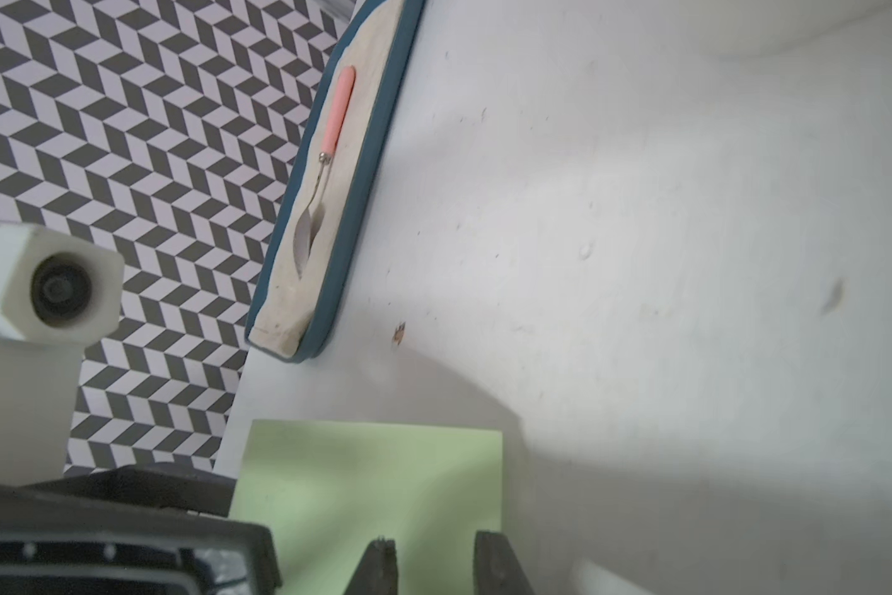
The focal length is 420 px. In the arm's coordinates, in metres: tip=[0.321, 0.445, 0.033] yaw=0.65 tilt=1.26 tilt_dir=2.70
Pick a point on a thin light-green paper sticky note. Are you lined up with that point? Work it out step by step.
Thin light-green paper sticky note: pixel (362, 470)
Spot straight below the gripper: (490, 552)
Offset right in the picture ≈ -0.022 m
Offset up in the picture ≈ 0.019 m
Picture right, in the arm's axes = (cos(yaw), sin(yaw)) = (cos(0.65), sin(0.65)) = (0.796, 0.605)
Picture up, in the arm's axes = (-sin(yaw), cos(yaw)) = (-0.605, 0.796)
Move = offset right × picture right + offset up × picture up = -0.022 × (0.796, 0.605) + 0.019 × (-0.605, 0.796) = (-0.029, 0.002) m
New position = tip + move = (0.321, 0.445) + (-0.029, 0.002) = (0.292, 0.447) m
Length of the move = √((-0.029)² + 0.002²) = 0.029 m
Lined up (within 0.02 m)? 0.029 ≥ 0.02, so no
